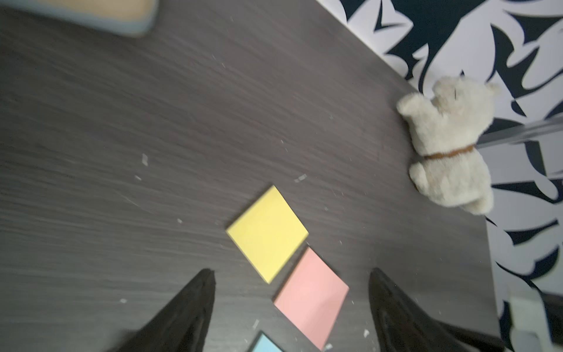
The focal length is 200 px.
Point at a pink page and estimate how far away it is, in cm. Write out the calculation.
Location: (309, 299)
Opposite edges: (291, 322), (337, 276)
Span in pixels = sqrt((337 - 291)^2 + (322 - 276)^2) = 65 px
True span: about 8.3 cm
Distance = focal length * true span / span in pixels = 200 * 8.3 / 65 = 25.5 cm
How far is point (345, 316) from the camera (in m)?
0.282
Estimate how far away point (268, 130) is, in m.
0.276
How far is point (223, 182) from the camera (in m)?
0.232
